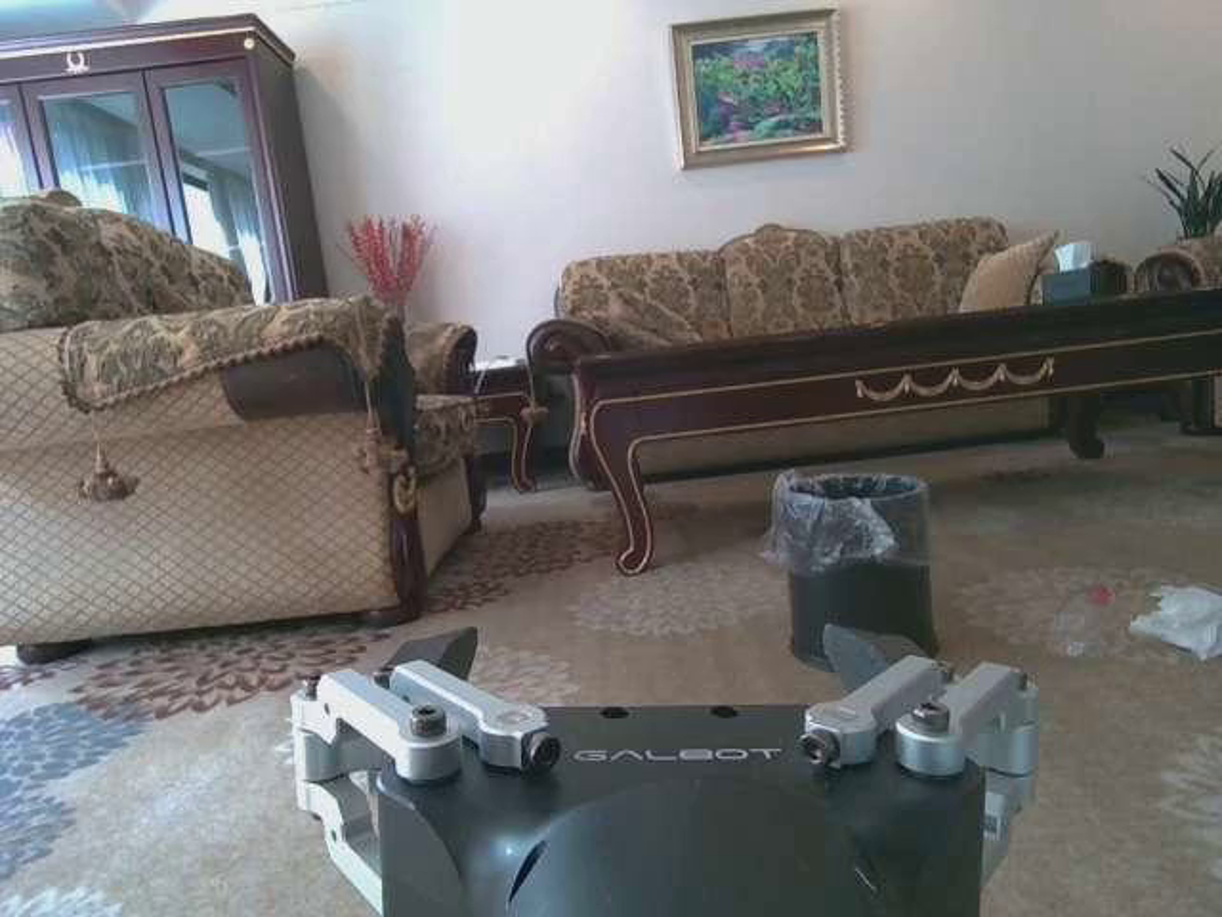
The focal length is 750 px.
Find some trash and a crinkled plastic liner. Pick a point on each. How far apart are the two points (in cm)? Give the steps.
Trash: pixel (1186, 619), depth ~ 103.0 cm
Crinkled plastic liner: pixel (833, 520), depth ~ 107.9 cm
Gap in the image plane ~ 49.5 cm
Depth gap = 107.9 - 103.0 = 4.9 cm
Distance = sqrt(gap in the image plane**2 + depth gap**2) = sqrt(49.5**2 + 4.9**2) = 49.7 cm
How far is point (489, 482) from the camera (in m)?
3.352
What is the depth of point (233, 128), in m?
3.194
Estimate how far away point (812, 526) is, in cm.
110.5
